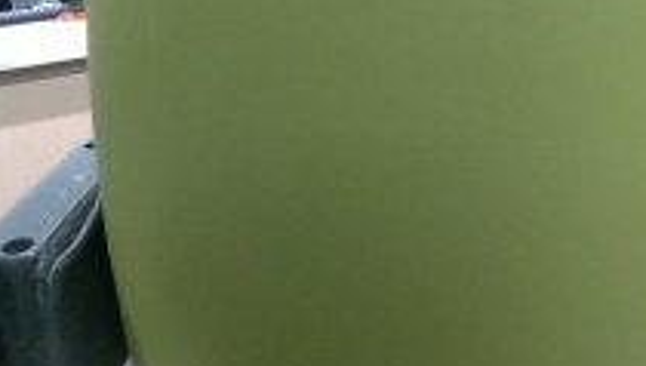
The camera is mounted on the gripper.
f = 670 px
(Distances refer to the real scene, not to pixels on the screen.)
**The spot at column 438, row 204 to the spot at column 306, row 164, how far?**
~0.011 m

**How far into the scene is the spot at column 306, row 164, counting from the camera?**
~0.054 m

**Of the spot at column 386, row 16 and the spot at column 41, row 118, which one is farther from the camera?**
the spot at column 41, row 118

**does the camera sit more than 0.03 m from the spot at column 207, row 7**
yep

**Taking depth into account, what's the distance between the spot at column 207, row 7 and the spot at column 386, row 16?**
~0.014 m

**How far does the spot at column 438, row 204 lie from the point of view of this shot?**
~0.054 m

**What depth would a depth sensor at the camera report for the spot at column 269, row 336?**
~0.062 m

